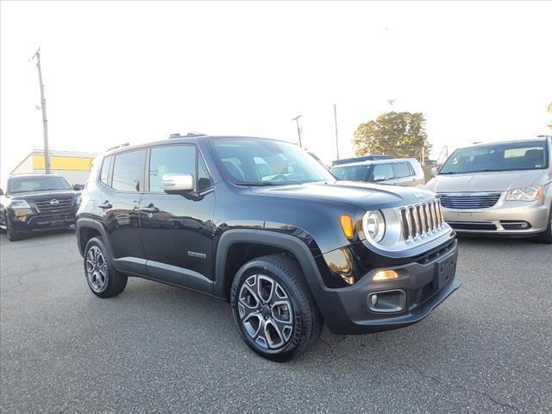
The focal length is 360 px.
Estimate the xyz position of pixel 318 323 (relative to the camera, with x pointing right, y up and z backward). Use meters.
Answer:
(0.29, -0.80, -2.48)

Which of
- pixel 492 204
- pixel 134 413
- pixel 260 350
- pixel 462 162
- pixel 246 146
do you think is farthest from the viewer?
pixel 462 162

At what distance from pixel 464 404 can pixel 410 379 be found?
344 mm

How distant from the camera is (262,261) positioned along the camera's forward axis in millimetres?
2635

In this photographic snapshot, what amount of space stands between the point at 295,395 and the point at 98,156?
3857mm

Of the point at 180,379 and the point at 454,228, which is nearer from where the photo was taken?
the point at 180,379

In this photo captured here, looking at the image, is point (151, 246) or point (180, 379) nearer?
point (180, 379)

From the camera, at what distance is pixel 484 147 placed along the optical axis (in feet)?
21.9

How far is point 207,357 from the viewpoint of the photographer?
2.83m

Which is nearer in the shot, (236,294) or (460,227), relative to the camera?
(236,294)

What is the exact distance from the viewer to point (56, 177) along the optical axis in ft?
37.3

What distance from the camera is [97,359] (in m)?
2.95

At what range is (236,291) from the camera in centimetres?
284

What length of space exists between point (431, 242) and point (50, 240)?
1022 cm

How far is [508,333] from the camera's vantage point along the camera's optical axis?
285 cm

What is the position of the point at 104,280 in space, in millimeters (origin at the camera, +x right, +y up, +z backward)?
(-2039, -878, -4289)

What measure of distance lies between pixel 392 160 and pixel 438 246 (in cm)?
731

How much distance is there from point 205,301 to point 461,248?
13.4 feet

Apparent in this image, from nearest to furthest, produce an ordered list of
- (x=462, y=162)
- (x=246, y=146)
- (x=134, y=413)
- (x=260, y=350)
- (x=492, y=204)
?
(x=134, y=413) → (x=260, y=350) → (x=246, y=146) → (x=492, y=204) → (x=462, y=162)

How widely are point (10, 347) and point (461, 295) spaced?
4392 mm

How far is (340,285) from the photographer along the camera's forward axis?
7.49 feet

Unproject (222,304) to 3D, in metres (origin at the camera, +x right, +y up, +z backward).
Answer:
(-0.59, -1.07, -3.98)

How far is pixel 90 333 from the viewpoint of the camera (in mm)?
3459
